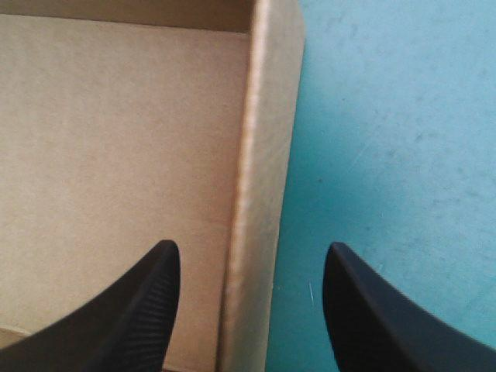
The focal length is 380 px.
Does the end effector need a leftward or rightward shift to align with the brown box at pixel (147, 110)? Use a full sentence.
Relative to the end effector, the brown box falls on the left.
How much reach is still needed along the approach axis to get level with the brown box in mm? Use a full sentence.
In the pointing direction, the distance still to close between the jaws and the brown box is 82 mm.
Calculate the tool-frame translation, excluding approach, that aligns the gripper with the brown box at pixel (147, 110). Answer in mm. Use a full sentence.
The alignment correction needed for the brown box at pixel (147, 110) in the tool frame is 50 mm left and 33 mm up.
